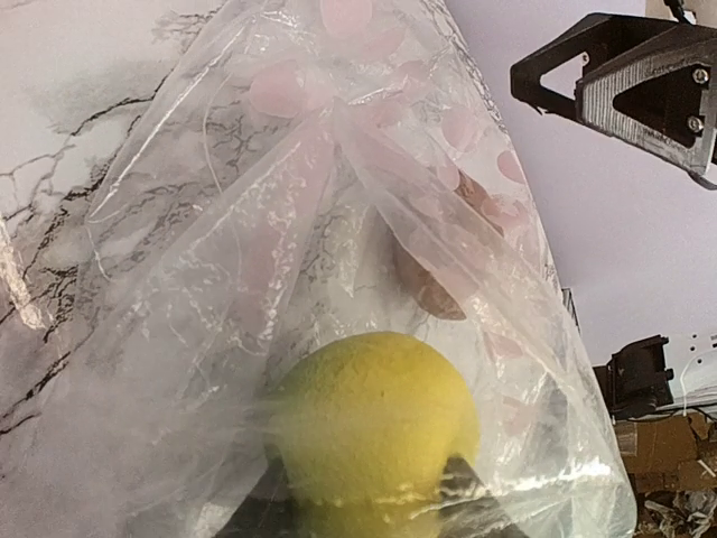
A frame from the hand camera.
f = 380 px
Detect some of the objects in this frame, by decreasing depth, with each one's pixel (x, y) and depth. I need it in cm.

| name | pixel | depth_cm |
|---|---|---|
| cardboard box | [662, 445] | 177.9 |
| clear plastic bag | [309, 175] | 16.4 |

